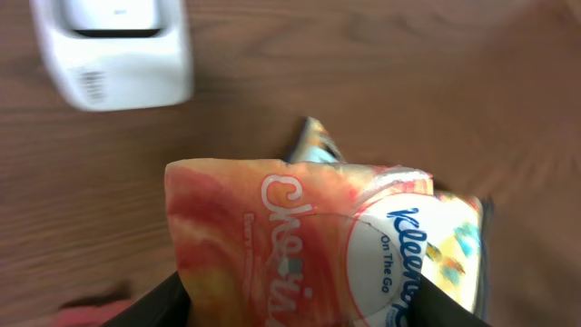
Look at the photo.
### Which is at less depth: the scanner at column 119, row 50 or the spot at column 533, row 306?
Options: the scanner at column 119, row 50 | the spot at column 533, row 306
the scanner at column 119, row 50

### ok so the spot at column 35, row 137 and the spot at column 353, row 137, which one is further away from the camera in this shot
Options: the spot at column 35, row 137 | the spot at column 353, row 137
the spot at column 353, row 137

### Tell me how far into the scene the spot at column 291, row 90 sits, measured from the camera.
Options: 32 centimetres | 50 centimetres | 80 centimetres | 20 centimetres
32 centimetres

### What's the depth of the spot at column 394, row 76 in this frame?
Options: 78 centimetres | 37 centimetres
37 centimetres

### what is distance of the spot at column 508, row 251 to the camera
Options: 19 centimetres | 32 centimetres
32 centimetres

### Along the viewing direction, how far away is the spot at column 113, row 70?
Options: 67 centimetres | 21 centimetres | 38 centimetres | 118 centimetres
21 centimetres

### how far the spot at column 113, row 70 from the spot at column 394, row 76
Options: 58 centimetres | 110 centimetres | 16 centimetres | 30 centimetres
30 centimetres

